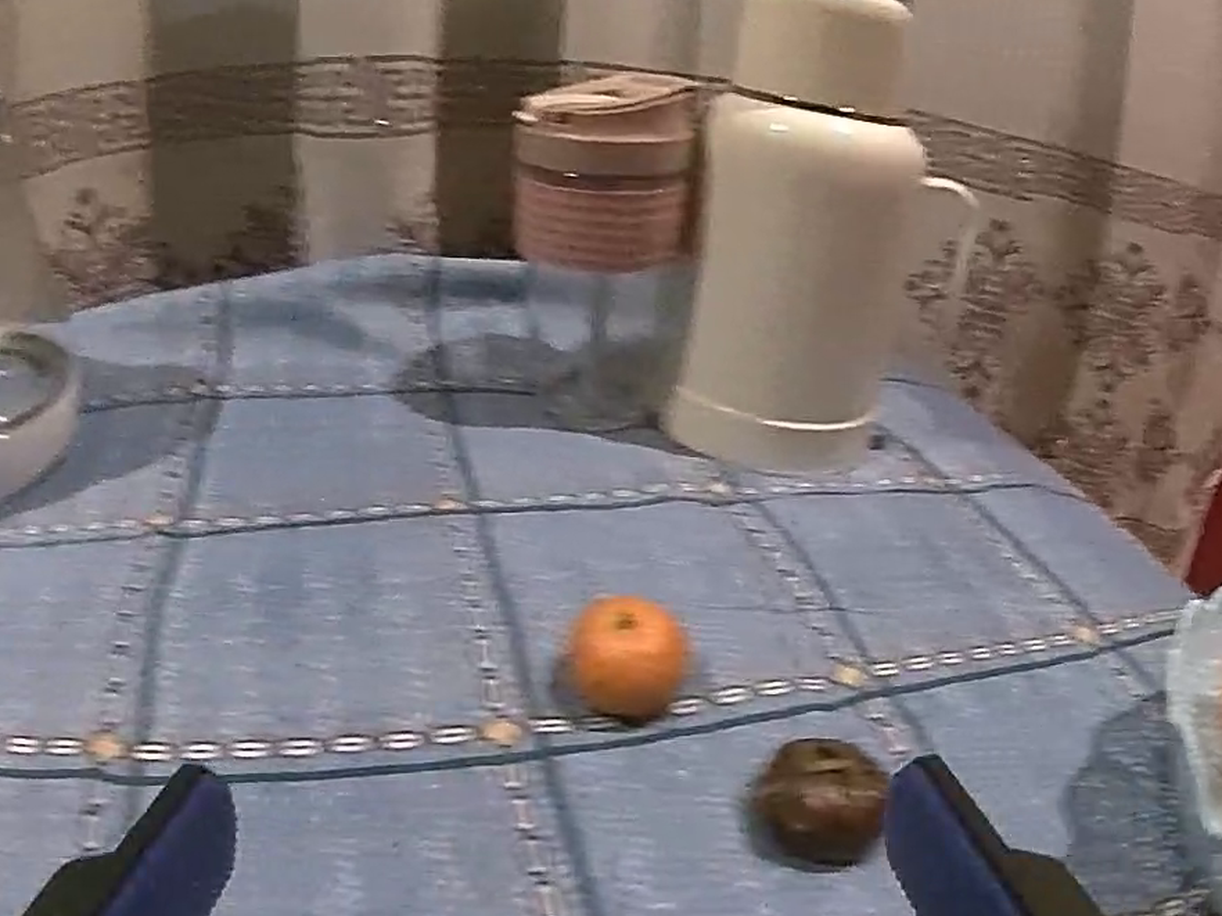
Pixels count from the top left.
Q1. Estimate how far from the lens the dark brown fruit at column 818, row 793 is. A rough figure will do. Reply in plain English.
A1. Roughly 9 inches from the viewpoint.

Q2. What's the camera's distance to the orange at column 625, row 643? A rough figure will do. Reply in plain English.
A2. It's roughly 10 inches from the lens.

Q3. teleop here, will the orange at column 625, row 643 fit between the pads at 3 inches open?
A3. yes

